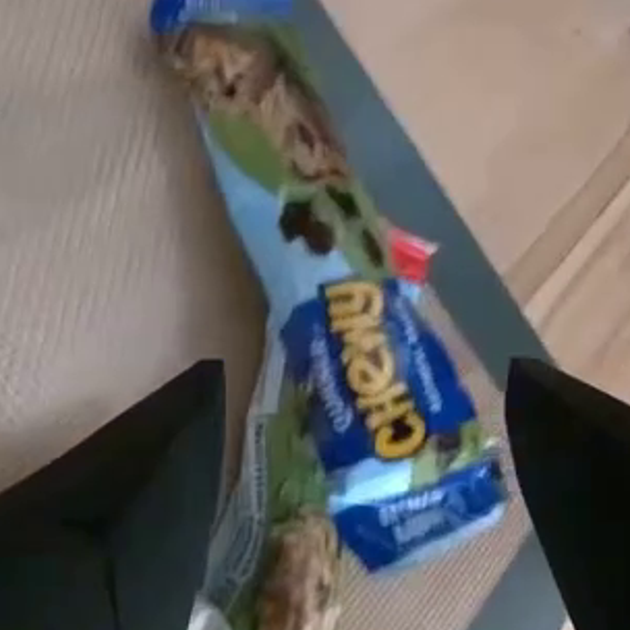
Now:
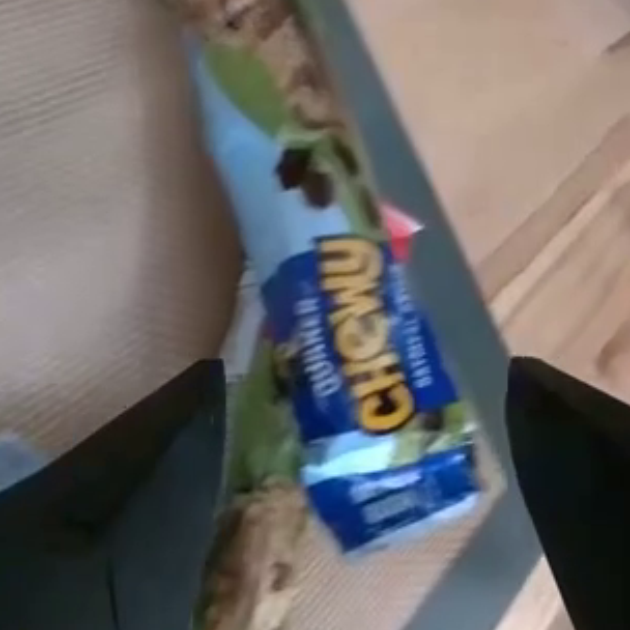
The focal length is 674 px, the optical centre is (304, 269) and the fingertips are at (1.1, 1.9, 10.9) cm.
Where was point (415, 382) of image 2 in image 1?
[428, 407]
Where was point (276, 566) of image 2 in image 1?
[319, 588]
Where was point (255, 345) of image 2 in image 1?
[281, 385]
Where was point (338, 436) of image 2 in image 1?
[356, 465]
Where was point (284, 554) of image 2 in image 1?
[325, 576]
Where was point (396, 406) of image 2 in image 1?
[409, 432]
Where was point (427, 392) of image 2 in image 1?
[439, 416]
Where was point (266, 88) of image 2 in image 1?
[263, 148]
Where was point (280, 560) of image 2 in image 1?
[322, 582]
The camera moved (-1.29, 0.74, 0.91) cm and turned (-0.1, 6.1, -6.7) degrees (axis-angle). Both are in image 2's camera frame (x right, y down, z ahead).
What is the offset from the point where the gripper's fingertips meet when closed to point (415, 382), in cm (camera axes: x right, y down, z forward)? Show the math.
In image 1: (428, 407)
Lens distortion: small
Without the rotation = (428, 407) rotated by (0.1, -6.1, 6.7) degrees = (339, 413)
Disparity in x = 339 - 415 = -76 px
Pixels from centre = 339 - 304 = 35 px
Depth = (focal length × move right - pixels from centre × move ahead) / disparity = (674 × (-1.29) - 35 × 0.91) / (-76) = (-869.46 - 31.85) / (-76) = -901.31 / (-76) = 11.9 cm
Right of the camera = (x - centre x) × depth / focal length = (415 - 304) × 11.9 / 674 = 2.0 cm
Down from the camera = (y - centre y) × depth / focal length = (382 - 269) × 11.9 / 674 = 2.0 cm
Offset = (right, down, depth) - fingertips = (2.0, 2.0, 11.9) - (1.1, 1.9, 10.9) = (0.9, 0.1, 1.0) cm
Between the fingers? maybe
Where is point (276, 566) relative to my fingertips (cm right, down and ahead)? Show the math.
In image 1: (319, 588)
Lens distortion: small
Without the rotation = (319, 588) rotated by (0.1, -6.1, 6.7) degrees = (210, 584)
Disparity in x = 210 - 276 = -66 px
Pixels from centre = 210 - 304 = -94 px
Depth = (focal length × move right - pixels from centre × move ahead) / disparity = (674 × (-1.29) - (-94) × 0.91) / (-66) = (-869.46 - (-85.54)) / (-66) = -783.92 / (-66) = 11.9 cm
Right of the camera = (x - centre x) × depth / focal length = (276 - 304) × 11.9 / 674 = -0.5 cm
Down from the camera = (y - centre y) × depth / focal length = (566 - 269) × 11.9 / 674 = 5.2 cm
Offset = (right, down, depth) - fingertips = (-0.5, 5.2, 11.9) - (1.1, 1.9, 10.9) = (-1.6, 3.3, 1.0) cm
Between the fingers? no
